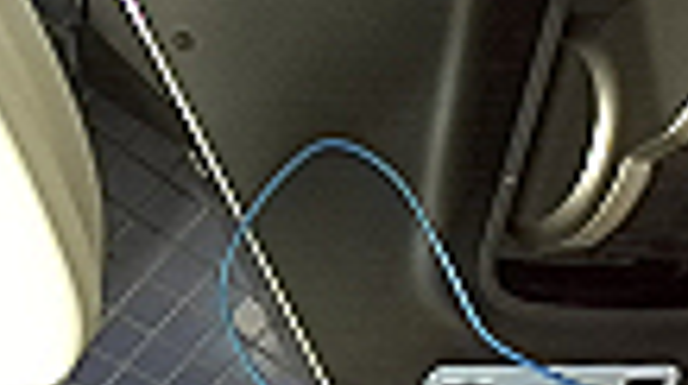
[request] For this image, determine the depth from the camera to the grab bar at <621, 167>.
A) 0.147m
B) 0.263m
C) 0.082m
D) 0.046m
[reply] B
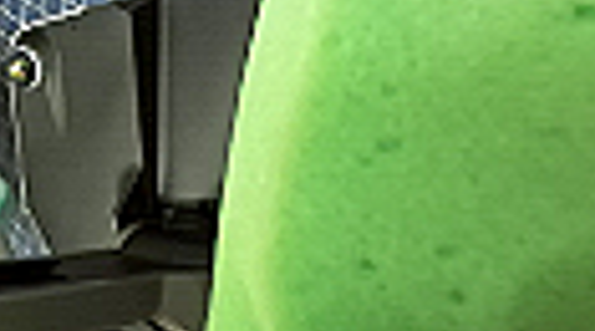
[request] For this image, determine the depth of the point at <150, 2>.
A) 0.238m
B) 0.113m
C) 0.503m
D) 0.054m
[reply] C
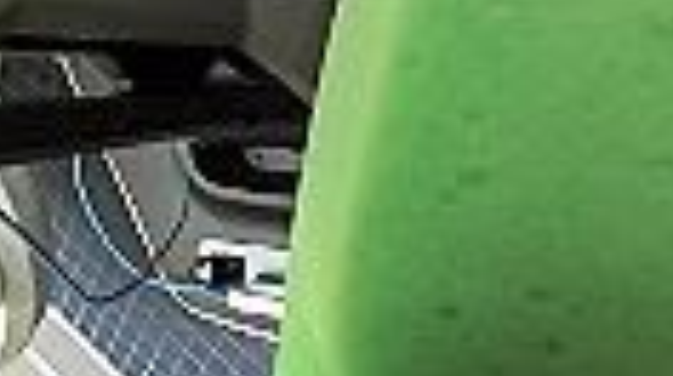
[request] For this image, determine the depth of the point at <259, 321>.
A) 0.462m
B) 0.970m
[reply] A
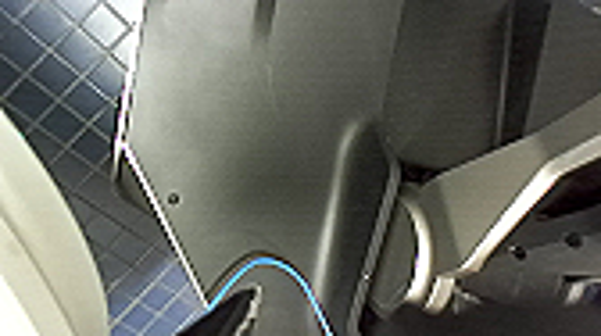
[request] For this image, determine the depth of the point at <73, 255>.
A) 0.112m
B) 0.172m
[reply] B
